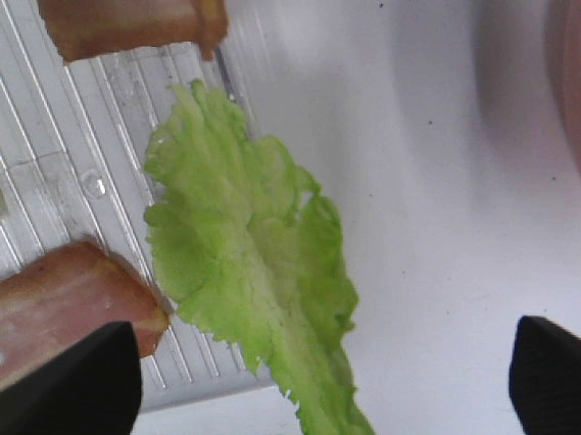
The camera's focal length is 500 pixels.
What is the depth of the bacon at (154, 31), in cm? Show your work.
Physical size ≈ 5.1 cm
Edges: (48, 31), (226, 31)
Size in the image = 226 − 48 = 178 px
Depth = focal length × physical size / size in the image = 500 × 5.1 / 178 = 14.3 cm
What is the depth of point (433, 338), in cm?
19.6
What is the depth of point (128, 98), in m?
0.166
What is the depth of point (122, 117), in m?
0.168
